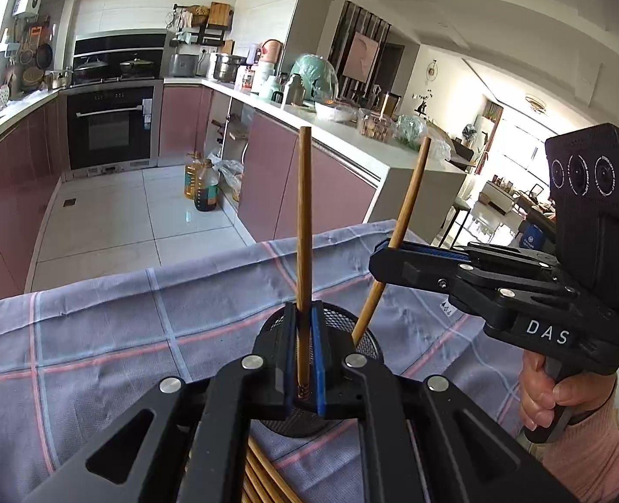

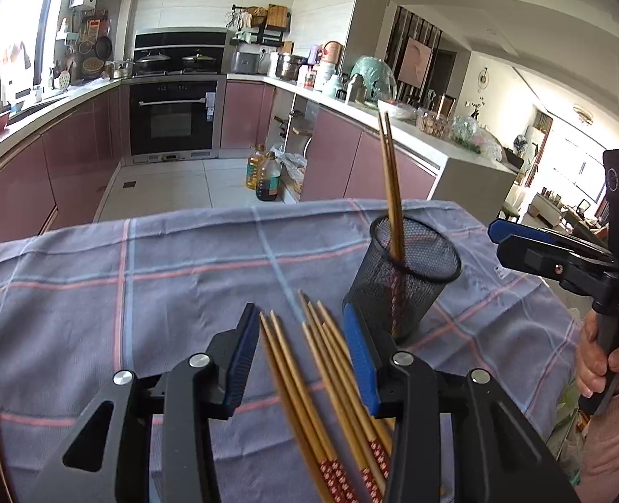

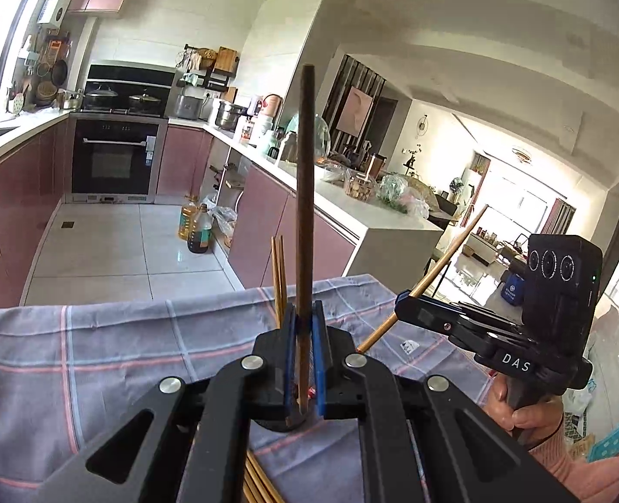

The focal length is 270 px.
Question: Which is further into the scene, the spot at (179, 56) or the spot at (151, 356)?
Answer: spot at (179, 56)

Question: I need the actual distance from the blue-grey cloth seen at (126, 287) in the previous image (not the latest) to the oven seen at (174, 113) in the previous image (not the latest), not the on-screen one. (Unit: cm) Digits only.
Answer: 218

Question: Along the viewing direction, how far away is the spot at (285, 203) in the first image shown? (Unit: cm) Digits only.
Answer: 109

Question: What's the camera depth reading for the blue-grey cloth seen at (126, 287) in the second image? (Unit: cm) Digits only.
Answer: 22

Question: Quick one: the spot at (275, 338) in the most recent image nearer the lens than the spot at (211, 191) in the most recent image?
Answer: Yes.

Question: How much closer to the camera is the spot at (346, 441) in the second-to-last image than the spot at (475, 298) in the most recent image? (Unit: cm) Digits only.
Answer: 336

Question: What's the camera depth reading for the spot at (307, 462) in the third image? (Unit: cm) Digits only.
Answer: 23

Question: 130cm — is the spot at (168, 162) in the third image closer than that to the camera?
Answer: No.

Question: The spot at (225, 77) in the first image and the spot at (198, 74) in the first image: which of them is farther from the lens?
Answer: spot at (198, 74) in the first image

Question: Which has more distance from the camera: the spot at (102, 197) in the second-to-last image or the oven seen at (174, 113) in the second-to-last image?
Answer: oven seen at (174, 113) in the second-to-last image

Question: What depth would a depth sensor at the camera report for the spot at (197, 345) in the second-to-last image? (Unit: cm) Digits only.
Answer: 20

